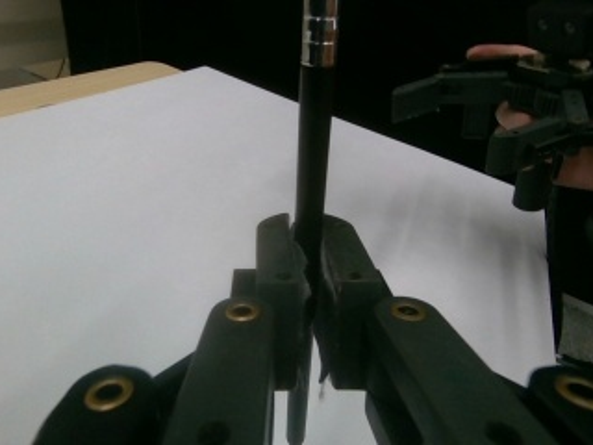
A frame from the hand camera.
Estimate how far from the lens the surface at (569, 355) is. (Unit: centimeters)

The surface at (569, 355) sits 125.6 cm from the camera.

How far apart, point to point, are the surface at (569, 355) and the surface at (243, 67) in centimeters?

Straight-line distance, the surface at (569, 355) to the surface at (243, 67): 128.4 cm.

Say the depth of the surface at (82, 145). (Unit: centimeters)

The depth of the surface at (82, 145) is 35.1 cm.

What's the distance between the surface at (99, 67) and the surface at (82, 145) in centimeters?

The surface at (82, 145) lies at a distance from the surface at (99, 67) of about 112.1 cm.

